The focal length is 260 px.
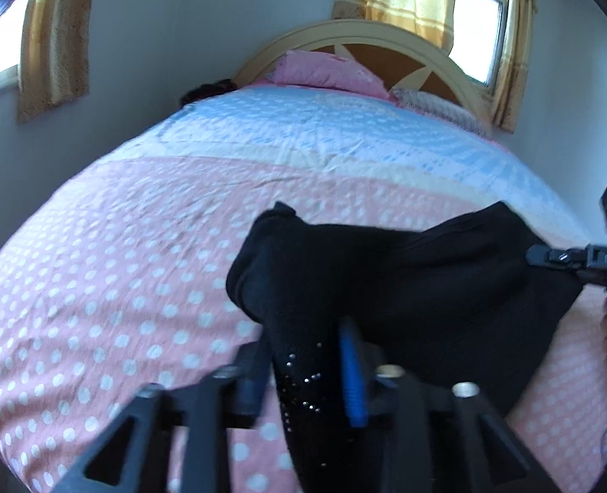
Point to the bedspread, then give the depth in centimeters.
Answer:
(114, 274), 15.5 centimeters

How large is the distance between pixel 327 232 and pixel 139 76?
1681mm

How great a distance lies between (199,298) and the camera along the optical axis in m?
0.156

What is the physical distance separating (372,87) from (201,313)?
55.06 inches

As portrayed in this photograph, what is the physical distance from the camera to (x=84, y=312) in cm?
12.6

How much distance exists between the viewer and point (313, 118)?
58.5 cm

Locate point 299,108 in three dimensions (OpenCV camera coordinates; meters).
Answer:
(-0.011, -0.398, 0.667)

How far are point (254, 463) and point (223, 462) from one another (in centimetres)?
7.3

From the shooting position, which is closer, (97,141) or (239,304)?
(239,304)

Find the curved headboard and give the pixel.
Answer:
(378,41)

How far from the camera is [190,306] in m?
0.150

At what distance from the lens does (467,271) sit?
16.6 cm

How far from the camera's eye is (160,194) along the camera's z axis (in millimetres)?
245

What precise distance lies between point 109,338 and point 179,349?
0.050m

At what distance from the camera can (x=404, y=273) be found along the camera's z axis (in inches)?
6.31

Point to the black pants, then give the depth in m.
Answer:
(417,290), 0.150 m

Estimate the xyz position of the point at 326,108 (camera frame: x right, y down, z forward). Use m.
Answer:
(0.073, -0.435, 0.726)

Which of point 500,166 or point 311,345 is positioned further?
point 500,166

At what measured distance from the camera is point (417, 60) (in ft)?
4.256

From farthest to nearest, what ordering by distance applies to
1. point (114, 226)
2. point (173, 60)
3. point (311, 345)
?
point (173, 60) → point (114, 226) → point (311, 345)
